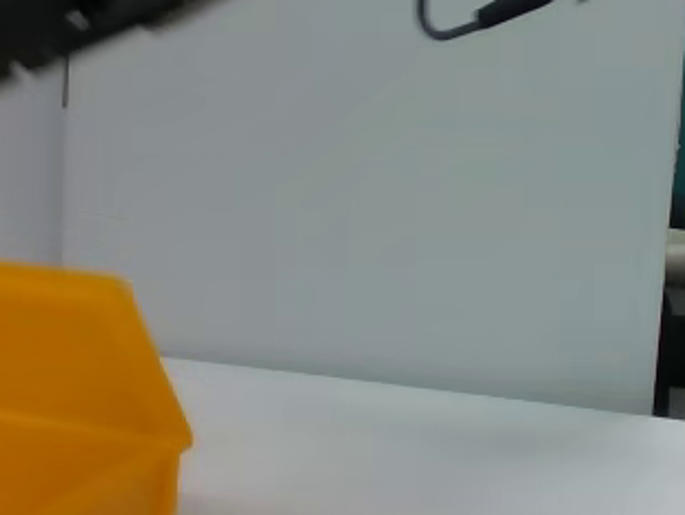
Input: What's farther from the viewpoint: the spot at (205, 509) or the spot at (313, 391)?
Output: The spot at (313, 391).
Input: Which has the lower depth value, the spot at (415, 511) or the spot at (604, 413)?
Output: The spot at (415, 511).
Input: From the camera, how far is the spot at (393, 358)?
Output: 34.2 inches.
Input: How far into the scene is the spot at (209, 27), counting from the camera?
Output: 33.9 inches.
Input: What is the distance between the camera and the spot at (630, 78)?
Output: 31.4 inches.
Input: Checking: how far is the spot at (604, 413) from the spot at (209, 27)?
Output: 13.6 inches.
